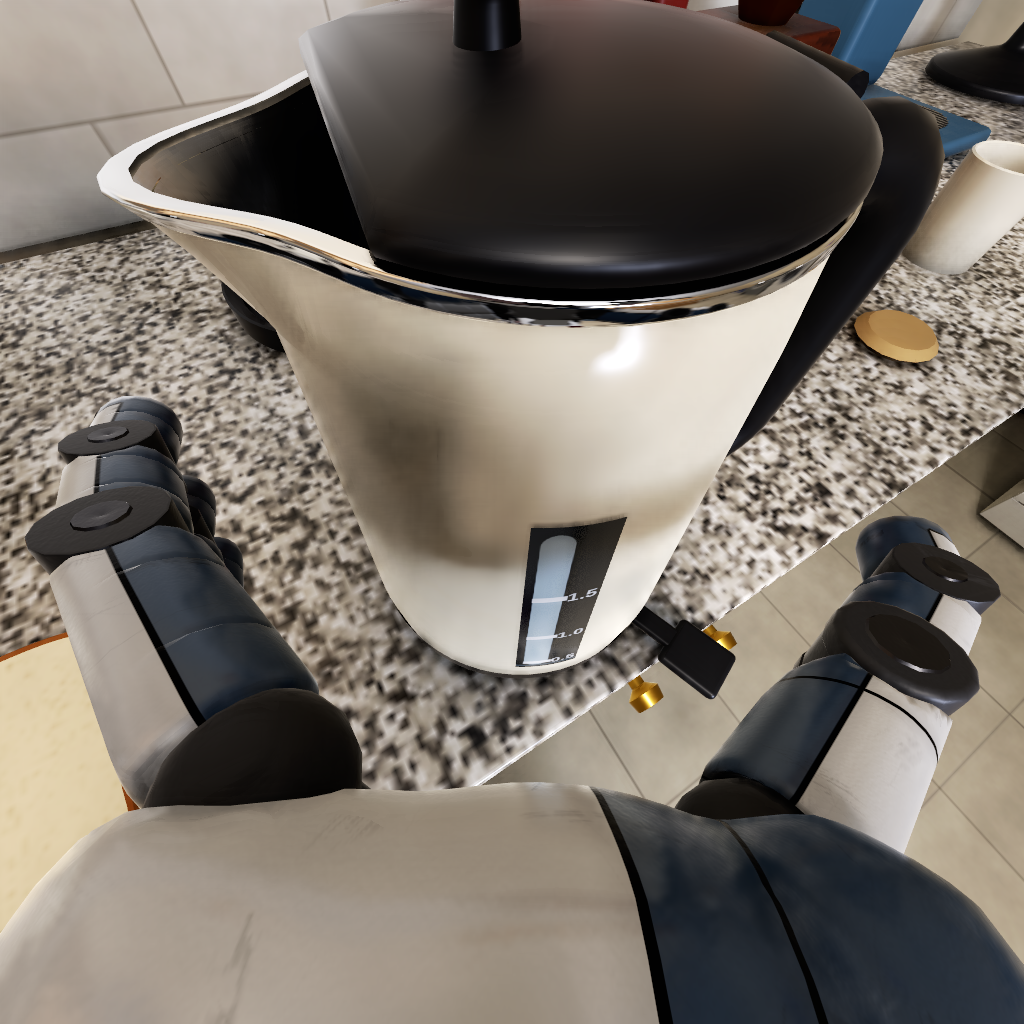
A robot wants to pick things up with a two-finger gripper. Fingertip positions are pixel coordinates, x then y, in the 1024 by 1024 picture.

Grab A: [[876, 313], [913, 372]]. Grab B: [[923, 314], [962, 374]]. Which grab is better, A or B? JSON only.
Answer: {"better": "A", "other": "misses"}

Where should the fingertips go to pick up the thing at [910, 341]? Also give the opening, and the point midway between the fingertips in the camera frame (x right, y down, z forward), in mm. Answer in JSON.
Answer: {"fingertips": [[841, 316], [944, 368]], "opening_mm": 87, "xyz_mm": [319, -144, 351]}

